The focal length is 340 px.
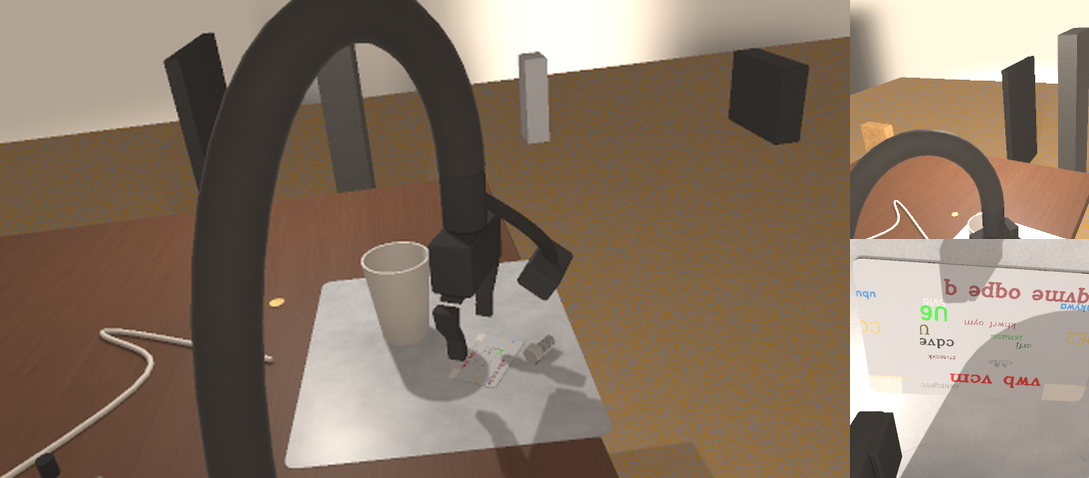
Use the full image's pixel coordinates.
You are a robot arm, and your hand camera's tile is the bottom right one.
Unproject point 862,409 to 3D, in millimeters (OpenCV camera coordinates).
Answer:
(-45, 21, 146)

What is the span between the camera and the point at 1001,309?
11.8 cm

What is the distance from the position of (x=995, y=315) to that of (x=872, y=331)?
44 millimetres

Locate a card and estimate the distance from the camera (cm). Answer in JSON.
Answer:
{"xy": [979, 328], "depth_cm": 12.2}

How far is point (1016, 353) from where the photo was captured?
0.418 ft

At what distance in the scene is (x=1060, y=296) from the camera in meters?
0.115

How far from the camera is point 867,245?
0.358 feet

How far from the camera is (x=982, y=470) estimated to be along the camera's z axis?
0.165 m

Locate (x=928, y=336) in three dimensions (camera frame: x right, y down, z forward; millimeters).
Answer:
(-15, -8, 125)

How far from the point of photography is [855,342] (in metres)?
0.129

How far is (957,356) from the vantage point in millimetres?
129

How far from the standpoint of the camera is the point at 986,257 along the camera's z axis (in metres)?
0.109
